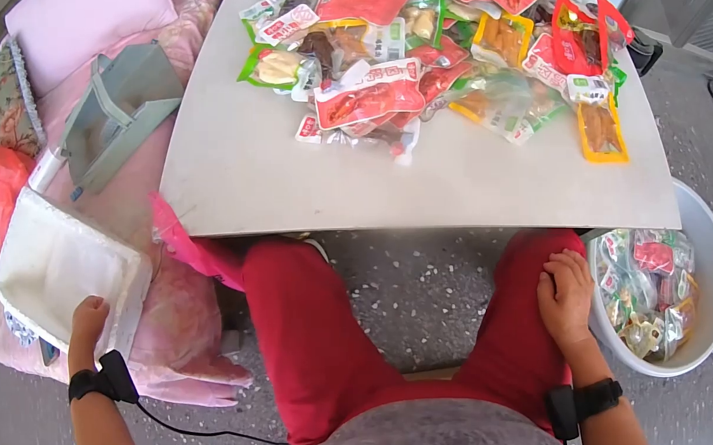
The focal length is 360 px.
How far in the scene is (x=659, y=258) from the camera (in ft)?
2.157

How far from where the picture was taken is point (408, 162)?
44.0 centimetres

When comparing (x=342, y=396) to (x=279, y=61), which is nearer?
(x=342, y=396)

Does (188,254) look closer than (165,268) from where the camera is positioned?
Yes

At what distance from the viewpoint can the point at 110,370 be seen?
1.154 ft

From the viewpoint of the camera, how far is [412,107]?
1.424 ft

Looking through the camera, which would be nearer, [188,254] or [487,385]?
[487,385]

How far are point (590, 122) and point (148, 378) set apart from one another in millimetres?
792

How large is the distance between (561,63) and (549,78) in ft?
0.112

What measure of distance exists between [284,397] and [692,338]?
98.5cm

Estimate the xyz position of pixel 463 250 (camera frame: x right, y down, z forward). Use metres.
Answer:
(0.263, 0.068, 0.859)

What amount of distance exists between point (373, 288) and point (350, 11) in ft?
2.056

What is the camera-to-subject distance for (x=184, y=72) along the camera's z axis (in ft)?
2.121

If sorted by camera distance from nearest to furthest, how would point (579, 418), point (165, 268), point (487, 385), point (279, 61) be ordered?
point (579, 418), point (487, 385), point (279, 61), point (165, 268)

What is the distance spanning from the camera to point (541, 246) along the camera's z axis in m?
0.433

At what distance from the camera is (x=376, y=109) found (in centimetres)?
43.5

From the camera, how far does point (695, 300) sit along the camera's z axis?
630mm

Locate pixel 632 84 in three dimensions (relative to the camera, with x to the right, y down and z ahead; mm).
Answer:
(450, -257, 446)

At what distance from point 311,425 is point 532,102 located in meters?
0.520

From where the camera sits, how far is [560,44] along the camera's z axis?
424 mm

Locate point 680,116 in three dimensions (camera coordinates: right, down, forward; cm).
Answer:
(115.7, -45.3, 88.4)

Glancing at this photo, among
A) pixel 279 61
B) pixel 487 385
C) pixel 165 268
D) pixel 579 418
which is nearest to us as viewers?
pixel 579 418

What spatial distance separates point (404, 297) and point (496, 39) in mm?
621
